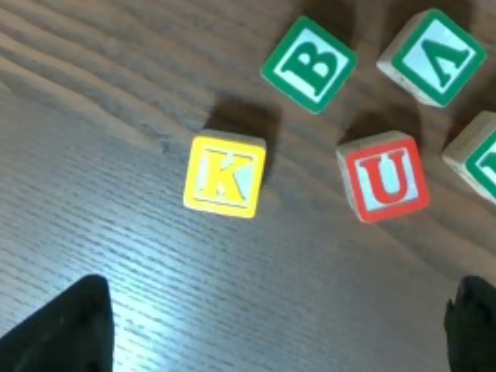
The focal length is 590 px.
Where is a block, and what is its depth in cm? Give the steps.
Position in the image: (431, 58)
Opposite edges: (406, 89), (459, 26)
Size in pixels = √((459 - 406)² + (89 - 26)²) = 82 px
True size ≈ 3.3 cm
Depth = focal length × true size / size in pixels = 590 × 3.3 / 82 = 23.7 cm
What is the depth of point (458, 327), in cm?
9.0
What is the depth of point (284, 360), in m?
0.276
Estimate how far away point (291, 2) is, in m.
0.269
